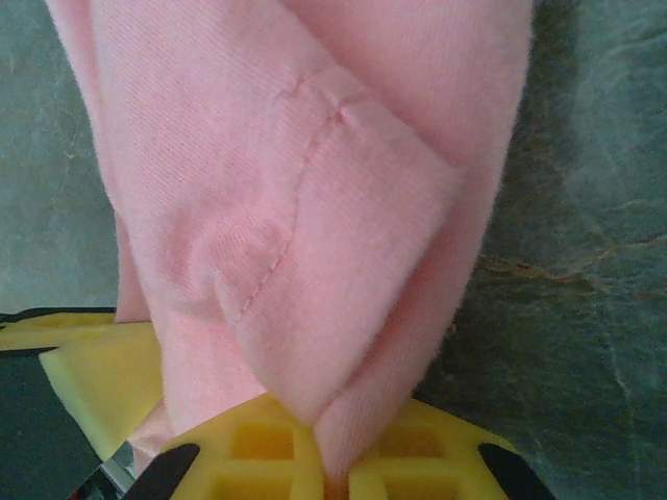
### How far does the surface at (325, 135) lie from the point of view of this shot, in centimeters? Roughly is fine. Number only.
6

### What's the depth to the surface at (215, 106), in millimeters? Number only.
71

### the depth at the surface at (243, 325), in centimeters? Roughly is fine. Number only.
7

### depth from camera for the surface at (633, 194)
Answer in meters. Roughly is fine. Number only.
0.06

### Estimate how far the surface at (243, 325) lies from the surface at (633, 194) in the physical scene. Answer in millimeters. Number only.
67

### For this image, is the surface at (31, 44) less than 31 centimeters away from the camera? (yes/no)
Yes.

